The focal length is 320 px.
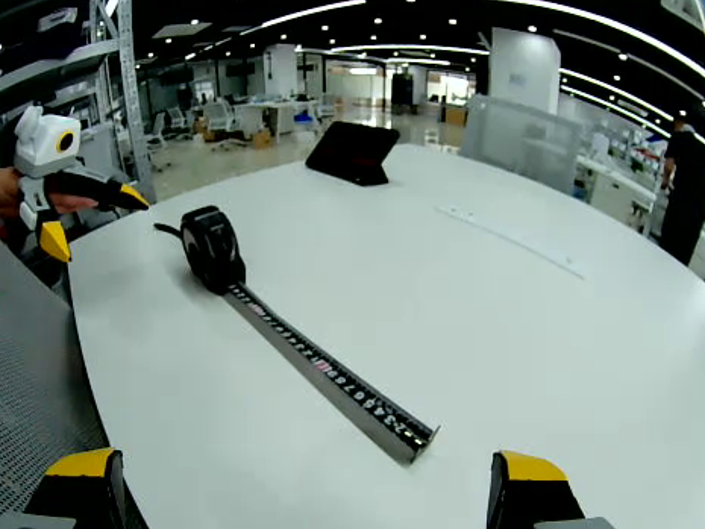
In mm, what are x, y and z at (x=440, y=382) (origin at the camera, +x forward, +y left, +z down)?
(239, -73, 92)

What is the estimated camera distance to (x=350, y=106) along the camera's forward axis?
5079 mm

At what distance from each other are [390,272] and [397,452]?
213 millimetres

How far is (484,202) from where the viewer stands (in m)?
0.587

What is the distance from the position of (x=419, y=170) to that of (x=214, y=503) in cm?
73.6

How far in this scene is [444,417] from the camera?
212 mm

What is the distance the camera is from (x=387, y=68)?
511.5 centimetres

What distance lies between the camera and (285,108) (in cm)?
397.3

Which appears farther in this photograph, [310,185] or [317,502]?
[310,185]

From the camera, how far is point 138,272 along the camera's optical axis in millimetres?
350

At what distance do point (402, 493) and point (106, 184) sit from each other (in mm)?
425

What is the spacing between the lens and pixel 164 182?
2.782 meters

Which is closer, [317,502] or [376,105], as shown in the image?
[317,502]

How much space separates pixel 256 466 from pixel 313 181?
0.545 metres

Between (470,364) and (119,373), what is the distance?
12.20 inches

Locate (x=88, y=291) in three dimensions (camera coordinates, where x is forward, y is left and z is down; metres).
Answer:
(0.319, 0.345, 0.028)

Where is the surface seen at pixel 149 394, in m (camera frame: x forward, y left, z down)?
(0.203, 0.160, 0.103)

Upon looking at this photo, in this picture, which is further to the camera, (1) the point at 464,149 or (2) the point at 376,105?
(2) the point at 376,105

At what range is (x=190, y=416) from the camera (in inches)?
7.66

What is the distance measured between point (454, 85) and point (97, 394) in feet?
19.822

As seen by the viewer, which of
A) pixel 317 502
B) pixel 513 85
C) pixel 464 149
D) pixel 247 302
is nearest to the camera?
pixel 317 502

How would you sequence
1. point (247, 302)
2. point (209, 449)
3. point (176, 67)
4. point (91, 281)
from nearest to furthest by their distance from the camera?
point (209, 449), point (247, 302), point (91, 281), point (176, 67)

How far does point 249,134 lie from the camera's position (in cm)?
404.3
